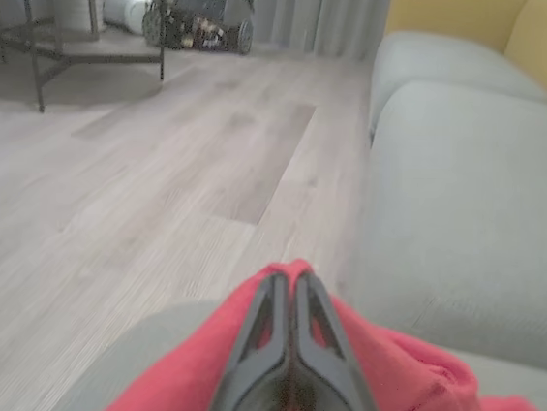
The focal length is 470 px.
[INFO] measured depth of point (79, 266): 1.01 meters
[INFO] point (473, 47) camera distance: 2.19 meters
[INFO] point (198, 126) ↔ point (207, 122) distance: 0.06 meters
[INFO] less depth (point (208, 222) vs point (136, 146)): point (208, 222)
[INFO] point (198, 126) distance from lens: 1.86 meters
